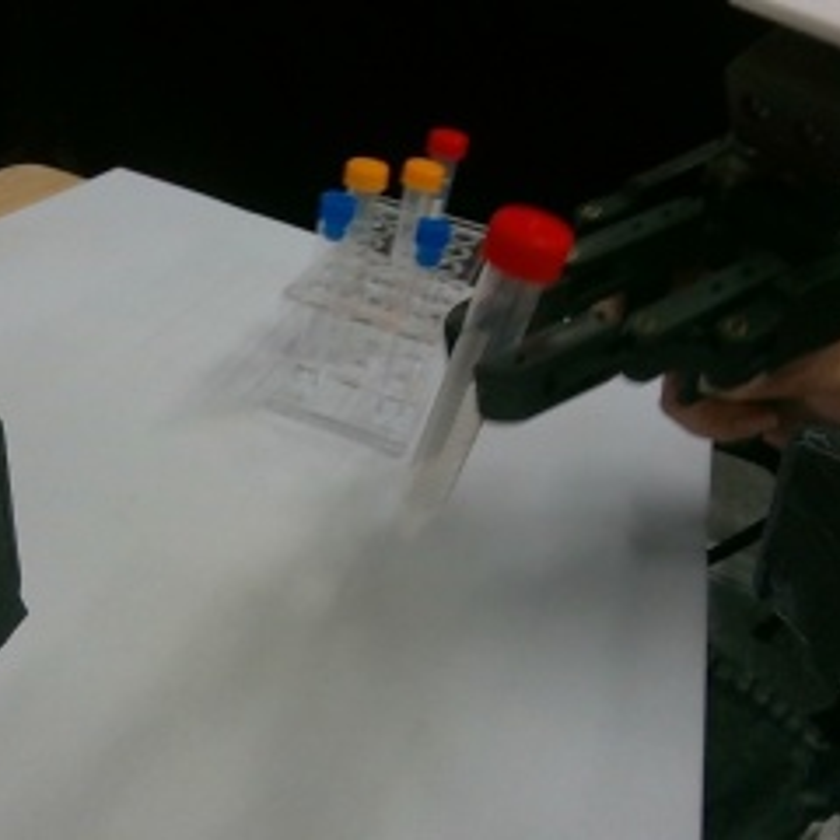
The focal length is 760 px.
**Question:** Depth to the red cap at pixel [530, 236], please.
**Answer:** The camera is 187 mm from the red cap at pixel [530, 236].

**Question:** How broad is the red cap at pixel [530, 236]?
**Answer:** Looks like 20 mm.

